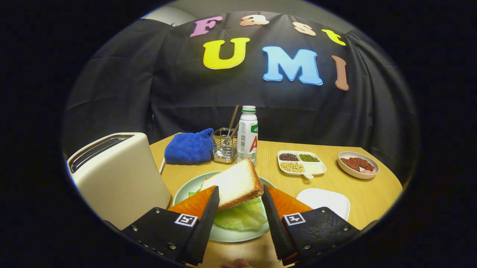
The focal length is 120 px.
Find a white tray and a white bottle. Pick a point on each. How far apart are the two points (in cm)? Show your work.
White tray: pixel (324, 201), depth ≈ 18.6 cm
White bottle: pixel (248, 136), depth ≈ 32.9 cm
Difference across the image ≈ 23.1 cm
Depth difference = 32.9 - 18.6 = 14.3 cm
Total distance = √(difference across the image² + depth difference²) = √(23.1² + 14.3²) = 27.2 cm
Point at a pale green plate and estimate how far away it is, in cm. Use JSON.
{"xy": [182, 193], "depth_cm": 21.2}
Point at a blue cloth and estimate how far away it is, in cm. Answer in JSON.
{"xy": [188, 148], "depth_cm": 38.0}
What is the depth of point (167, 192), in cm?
19.3
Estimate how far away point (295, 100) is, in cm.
61.6
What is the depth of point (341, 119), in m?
0.589
